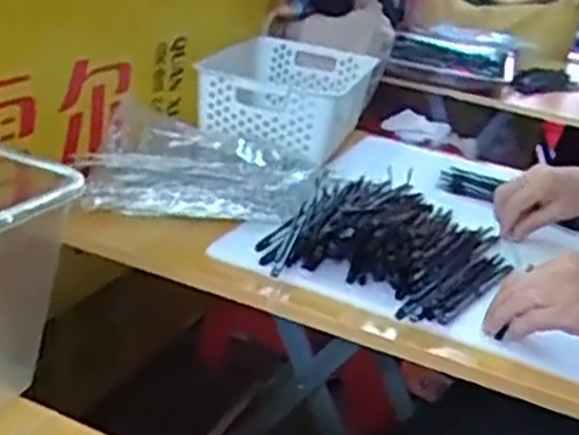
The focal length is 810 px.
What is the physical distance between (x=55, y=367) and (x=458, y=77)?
35.39 inches

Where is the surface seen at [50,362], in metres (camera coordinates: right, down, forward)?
(-0.443, 0.269, 1.501)

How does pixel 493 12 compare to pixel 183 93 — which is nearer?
pixel 183 93

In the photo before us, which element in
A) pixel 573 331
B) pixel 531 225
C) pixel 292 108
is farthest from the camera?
pixel 292 108

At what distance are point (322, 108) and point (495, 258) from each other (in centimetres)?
29.0

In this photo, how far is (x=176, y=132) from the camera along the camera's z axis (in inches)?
38.19

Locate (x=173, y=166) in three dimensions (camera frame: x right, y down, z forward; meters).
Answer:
(-0.130, -0.057, 0.910)

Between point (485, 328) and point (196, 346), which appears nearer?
point (485, 328)

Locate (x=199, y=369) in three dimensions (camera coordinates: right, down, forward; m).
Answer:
(-0.166, 0.281, 1.500)

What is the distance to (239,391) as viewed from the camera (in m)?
1.497

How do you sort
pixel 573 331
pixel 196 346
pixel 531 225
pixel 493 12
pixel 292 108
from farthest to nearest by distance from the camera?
1. pixel 493 12
2. pixel 196 346
3. pixel 292 108
4. pixel 531 225
5. pixel 573 331

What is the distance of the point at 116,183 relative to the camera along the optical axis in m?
0.873

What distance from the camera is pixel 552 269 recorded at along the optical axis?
2.210 ft

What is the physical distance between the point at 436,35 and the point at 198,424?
93.3cm

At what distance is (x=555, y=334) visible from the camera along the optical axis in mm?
675

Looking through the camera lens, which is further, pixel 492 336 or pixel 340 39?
pixel 340 39

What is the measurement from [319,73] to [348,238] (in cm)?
51.6

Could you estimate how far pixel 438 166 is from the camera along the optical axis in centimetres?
109.9

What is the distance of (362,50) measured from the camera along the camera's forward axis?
4.188 feet

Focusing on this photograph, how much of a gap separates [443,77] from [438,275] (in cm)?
74.1

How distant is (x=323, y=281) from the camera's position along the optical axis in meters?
0.772

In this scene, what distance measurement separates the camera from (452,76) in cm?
142.0

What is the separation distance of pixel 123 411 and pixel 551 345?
41.53 inches
